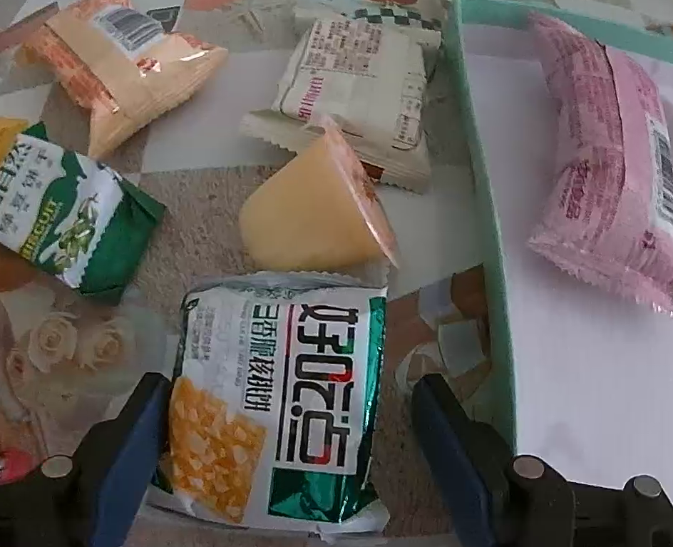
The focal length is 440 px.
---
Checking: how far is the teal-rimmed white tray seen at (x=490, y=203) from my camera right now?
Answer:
11.6 cm.
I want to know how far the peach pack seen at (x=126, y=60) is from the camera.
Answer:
13.3 cm.
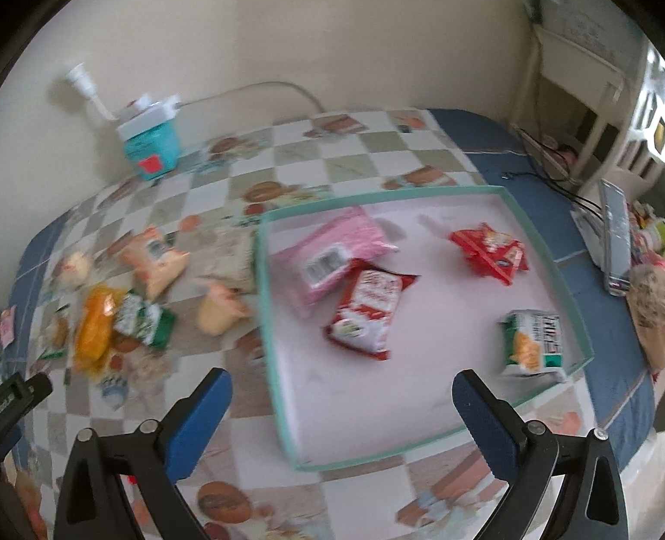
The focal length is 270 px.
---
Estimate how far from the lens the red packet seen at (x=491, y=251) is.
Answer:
21.1 cm.
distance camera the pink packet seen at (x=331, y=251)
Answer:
21.9 cm.
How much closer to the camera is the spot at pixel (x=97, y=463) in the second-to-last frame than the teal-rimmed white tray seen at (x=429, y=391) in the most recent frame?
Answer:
11.8 cm.
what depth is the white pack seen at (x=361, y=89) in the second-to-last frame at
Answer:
14.1 cm.
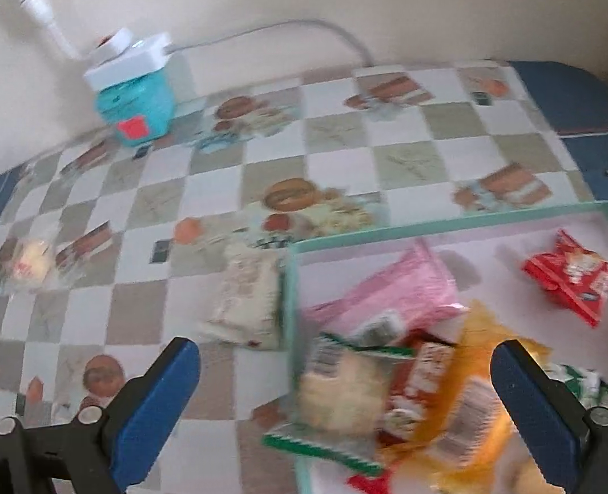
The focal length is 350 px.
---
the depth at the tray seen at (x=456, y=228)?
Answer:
25.5 cm.
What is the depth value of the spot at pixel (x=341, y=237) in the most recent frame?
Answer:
26.0 cm.
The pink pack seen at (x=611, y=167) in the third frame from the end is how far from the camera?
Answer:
11.1 cm.
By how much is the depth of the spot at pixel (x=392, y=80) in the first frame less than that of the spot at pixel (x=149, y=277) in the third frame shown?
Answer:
16.5 cm.
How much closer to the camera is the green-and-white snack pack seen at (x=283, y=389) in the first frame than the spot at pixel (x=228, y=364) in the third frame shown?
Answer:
15.5 cm.
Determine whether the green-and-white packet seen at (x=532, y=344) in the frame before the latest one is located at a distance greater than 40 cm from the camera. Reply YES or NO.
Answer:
NO.
